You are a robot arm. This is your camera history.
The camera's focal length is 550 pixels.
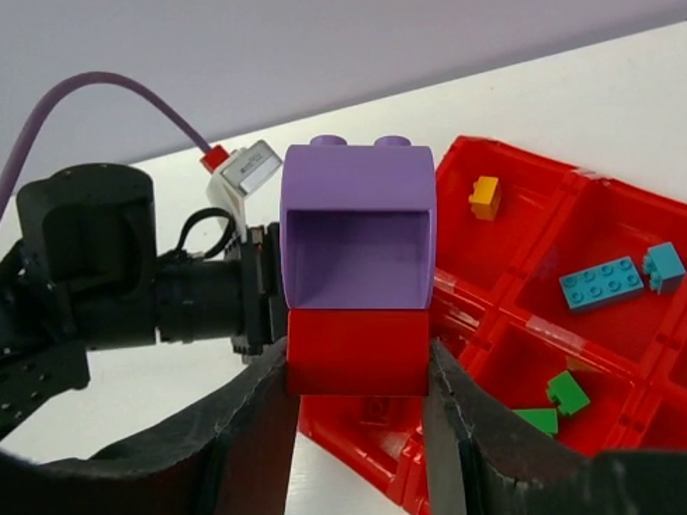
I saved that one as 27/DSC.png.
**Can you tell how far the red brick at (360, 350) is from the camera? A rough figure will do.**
About 12 centimetres

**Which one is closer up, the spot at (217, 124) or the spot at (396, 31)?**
The spot at (396, 31)

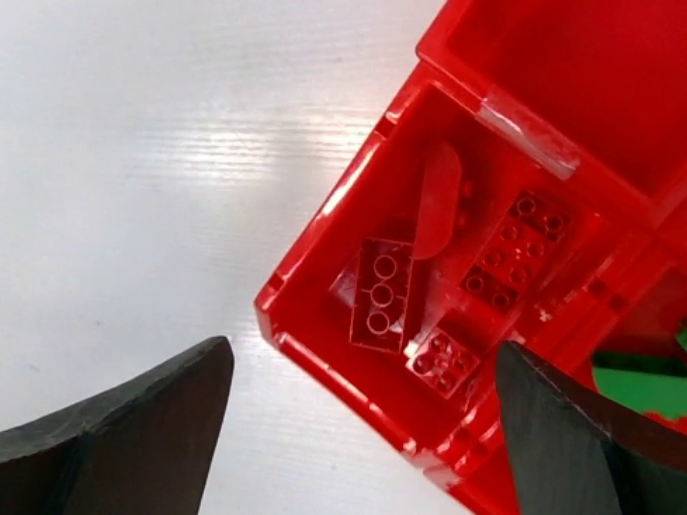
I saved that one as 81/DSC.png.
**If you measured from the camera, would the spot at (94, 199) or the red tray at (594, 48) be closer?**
The red tray at (594, 48)

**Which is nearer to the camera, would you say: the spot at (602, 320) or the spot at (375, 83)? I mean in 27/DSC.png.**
The spot at (602, 320)

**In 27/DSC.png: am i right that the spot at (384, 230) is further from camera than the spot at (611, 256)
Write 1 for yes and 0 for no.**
0

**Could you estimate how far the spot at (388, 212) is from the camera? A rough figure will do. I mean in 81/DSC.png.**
About 30 centimetres

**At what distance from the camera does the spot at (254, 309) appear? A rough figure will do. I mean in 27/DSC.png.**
About 37 centimetres

